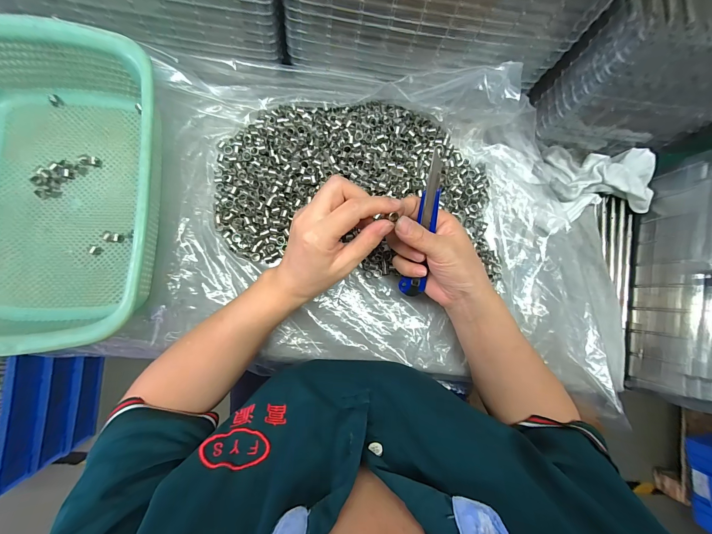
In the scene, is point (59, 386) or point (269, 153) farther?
point (59, 386)

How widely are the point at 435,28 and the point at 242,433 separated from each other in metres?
0.391

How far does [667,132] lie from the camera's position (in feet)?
1.148

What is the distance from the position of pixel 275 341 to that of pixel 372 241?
180 mm

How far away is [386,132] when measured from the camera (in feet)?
1.180

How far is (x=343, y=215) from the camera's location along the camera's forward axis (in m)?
0.231

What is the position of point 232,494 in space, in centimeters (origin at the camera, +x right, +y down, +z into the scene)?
(-7.9, 14.6, 19.3)

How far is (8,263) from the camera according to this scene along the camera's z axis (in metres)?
0.317

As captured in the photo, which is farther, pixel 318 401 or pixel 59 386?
pixel 59 386

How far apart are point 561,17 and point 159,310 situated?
1.614ft

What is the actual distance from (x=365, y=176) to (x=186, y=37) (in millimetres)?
226

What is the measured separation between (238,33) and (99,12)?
12.7 cm

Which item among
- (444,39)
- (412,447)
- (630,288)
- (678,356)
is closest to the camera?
(412,447)

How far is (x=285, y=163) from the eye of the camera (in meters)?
0.347

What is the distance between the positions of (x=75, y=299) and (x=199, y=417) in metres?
0.192

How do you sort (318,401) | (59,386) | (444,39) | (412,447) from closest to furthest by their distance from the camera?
(412,447) < (318,401) < (444,39) < (59,386)

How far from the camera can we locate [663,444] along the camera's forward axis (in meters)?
1.085

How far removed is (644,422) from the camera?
1078mm

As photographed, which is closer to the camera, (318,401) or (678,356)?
(318,401)

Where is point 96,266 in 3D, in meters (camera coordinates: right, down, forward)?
(-0.287, -0.001, 0.332)

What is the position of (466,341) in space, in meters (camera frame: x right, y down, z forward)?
(0.118, 0.080, 0.320)

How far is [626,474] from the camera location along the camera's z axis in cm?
113.3

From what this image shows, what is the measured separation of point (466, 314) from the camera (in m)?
0.298
